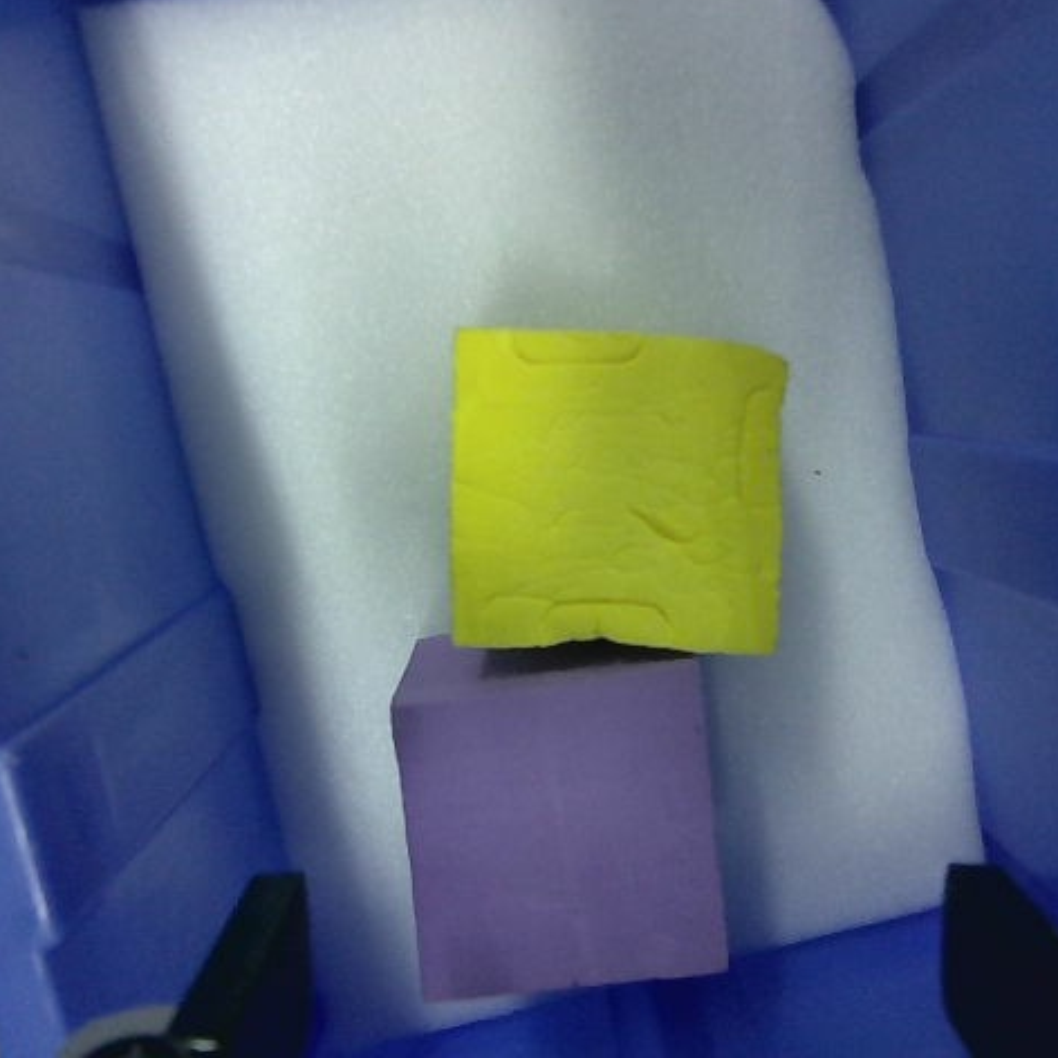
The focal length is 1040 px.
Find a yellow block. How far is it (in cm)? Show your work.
Pixel: (617, 487)
Edge pixels: (451, 486), (783, 497)
Apparent span = sqrt((783 - 451)^2 + (497 - 486)^2) = 332 px
Real span: about 6.0 cm
Distance from the camera = focal length * real span / apparent span = 1040 * 6.0 / 332 = 18.8 cm
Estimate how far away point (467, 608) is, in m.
0.188
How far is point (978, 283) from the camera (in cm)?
20.3
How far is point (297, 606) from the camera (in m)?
0.246
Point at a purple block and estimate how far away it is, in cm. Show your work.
Pixel: (563, 821)
Edge pixels: (406, 823), (711, 794)
Apparent span = sqrt((711 - 406)^2 + (823 - 794)^2) = 306 px
Real span: about 5.6 cm
Distance from the camera = focal length * real span / apparent span = 1040 * 5.6 / 306 = 19.0 cm
